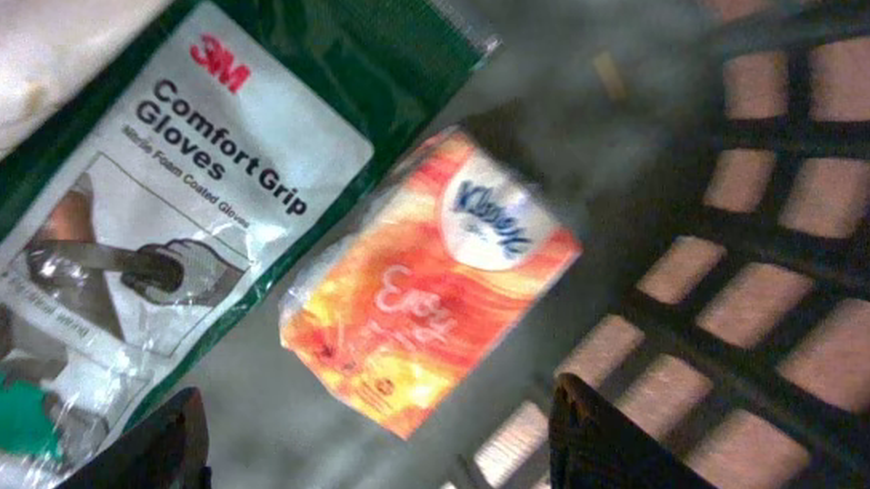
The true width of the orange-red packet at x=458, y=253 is 0.048 m.
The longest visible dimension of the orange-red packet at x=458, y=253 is 0.075 m.
